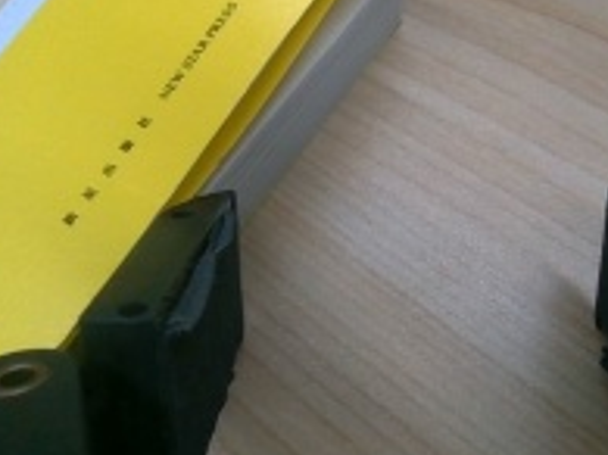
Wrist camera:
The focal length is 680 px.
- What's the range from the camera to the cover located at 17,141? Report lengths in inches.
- It's 3.9 inches away.
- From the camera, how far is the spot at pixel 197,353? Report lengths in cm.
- I'd say 7.0 centimeters.
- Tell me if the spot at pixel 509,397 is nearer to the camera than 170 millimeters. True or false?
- True
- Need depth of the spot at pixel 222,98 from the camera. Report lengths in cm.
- Approximately 9.8 centimeters.
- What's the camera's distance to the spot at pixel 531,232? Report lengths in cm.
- 11.3 centimeters or so.
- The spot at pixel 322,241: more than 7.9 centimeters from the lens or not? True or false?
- True
